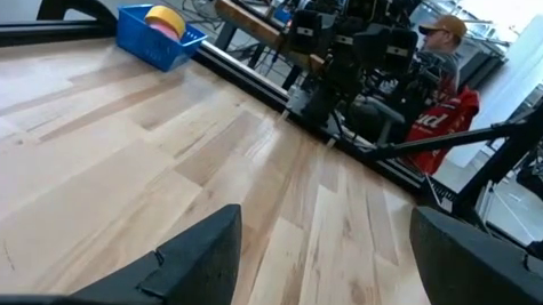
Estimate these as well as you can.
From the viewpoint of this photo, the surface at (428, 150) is 72.9 cm away.
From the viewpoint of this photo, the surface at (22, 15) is 250.2 cm away.
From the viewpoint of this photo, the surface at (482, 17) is 433.8 cm away.
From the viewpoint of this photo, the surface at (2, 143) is 31.4 cm away.
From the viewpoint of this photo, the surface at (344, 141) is 75.4 cm away.
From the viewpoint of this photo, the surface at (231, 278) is 9.4 cm away.
